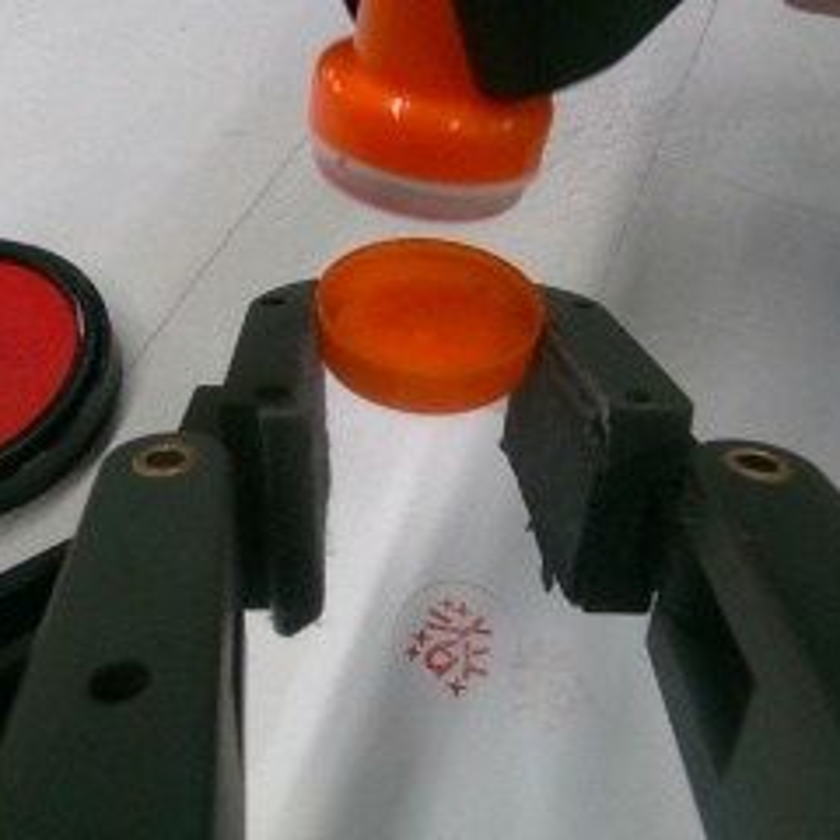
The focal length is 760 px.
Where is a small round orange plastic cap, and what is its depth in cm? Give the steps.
Position in the image: (425, 306)
Edge pixels: (320, 325), (540, 325)
Span in pixels = 540 - 320 = 220 px
Physical span ≈ 2.6 cm
Depth = focal length * physical span / span in pixels = 760 * 2.6 / 220 = 9.0 cm
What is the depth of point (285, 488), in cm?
8.0
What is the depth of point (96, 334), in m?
0.164
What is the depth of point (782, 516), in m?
0.068
